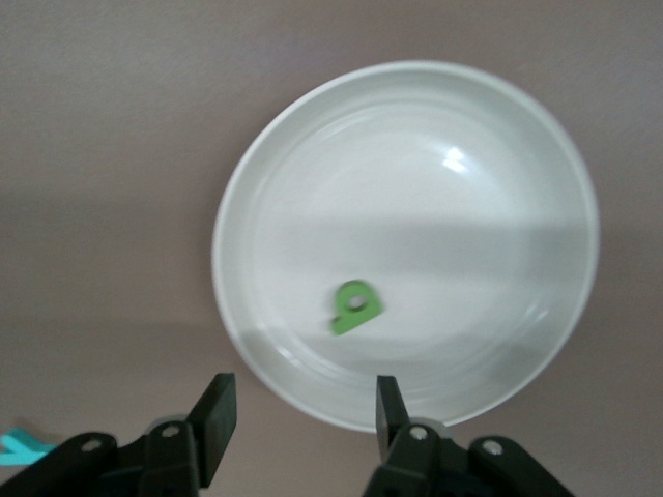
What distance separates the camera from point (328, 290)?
229 millimetres

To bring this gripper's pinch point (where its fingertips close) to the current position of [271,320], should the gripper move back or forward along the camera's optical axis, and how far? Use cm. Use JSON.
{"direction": "forward", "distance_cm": 6.4}

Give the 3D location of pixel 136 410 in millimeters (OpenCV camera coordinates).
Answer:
(-126, 102, 253)

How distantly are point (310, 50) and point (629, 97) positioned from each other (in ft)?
0.56

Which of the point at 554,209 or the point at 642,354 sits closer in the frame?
the point at 554,209

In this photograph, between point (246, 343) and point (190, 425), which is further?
point (246, 343)

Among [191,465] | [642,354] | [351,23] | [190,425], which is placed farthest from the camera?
[642,354]

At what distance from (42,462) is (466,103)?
0.693 feet

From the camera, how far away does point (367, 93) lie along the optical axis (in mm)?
194

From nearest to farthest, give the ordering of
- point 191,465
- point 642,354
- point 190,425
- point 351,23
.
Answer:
point 191,465, point 190,425, point 351,23, point 642,354

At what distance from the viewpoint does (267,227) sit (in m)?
0.21

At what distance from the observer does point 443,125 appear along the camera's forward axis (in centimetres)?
20.5

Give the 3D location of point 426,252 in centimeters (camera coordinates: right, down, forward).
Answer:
(5.2, 0.1, 22.6)

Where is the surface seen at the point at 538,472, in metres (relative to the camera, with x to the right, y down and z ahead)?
(0.050, 0.054, 0.097)

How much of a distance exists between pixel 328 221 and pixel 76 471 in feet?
0.50

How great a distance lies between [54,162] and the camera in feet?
0.70

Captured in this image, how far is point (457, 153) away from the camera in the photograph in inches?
8.30

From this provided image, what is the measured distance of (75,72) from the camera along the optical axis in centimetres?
20.5

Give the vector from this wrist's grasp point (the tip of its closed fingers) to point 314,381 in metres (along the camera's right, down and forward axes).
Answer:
(-0.001, 0.017, 0.071)

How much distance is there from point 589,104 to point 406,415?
195mm

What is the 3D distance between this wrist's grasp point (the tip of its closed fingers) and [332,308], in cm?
7.4

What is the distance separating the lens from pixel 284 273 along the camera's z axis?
0.23 metres

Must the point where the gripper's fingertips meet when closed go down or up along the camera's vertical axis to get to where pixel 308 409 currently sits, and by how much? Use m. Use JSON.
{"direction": "down", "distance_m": 0.031}

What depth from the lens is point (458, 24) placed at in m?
0.20

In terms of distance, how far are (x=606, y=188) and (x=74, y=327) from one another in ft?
1.05

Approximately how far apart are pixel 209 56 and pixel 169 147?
0.170 feet

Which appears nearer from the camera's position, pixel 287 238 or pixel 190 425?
pixel 190 425
